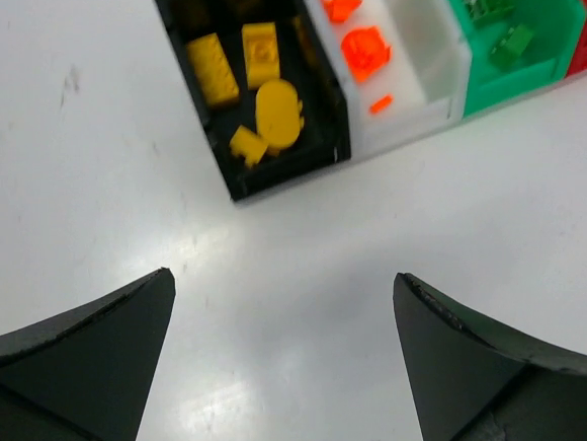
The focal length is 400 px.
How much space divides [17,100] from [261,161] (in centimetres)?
24.7

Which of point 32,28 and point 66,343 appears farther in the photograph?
point 32,28

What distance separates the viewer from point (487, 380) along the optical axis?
7.5 centimetres

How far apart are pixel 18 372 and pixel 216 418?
0.342 metres

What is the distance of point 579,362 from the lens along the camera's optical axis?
6.7 centimetres

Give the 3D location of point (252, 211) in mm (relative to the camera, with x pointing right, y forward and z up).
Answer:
(-41, 394, 9)

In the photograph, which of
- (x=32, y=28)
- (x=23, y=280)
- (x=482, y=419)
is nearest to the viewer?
(x=482, y=419)

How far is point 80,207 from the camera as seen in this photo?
0.381 meters

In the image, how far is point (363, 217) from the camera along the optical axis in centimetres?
40.3

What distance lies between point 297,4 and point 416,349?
0.315m

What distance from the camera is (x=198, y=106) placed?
0.321 meters

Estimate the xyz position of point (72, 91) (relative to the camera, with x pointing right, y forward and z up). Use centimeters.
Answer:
(-21.8, 39.4, 12.7)

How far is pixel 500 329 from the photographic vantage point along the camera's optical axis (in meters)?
0.088

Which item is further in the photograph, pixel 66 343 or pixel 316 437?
pixel 316 437

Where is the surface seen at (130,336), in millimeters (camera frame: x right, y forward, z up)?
(-46, 111, -33)

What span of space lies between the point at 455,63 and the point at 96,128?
34.5cm

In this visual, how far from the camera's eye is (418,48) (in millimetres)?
401

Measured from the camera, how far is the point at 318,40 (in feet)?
1.108

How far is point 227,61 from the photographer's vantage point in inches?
16.03

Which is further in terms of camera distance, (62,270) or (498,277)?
(498,277)

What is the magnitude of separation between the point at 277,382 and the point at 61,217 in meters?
0.261

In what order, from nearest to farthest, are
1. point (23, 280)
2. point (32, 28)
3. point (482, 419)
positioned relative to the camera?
point (482, 419) → point (23, 280) → point (32, 28)

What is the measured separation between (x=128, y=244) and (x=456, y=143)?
1.154 feet
